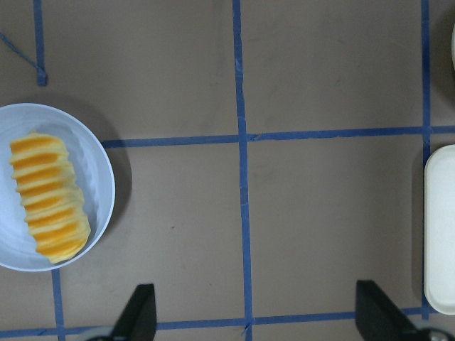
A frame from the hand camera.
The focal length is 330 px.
To reach the plate at (x=21, y=118), the hand has to go left.
To reach the bread, the hand has to go left.
To line the gripper up with the bread in its own frame, it must move 3.0 cm up.
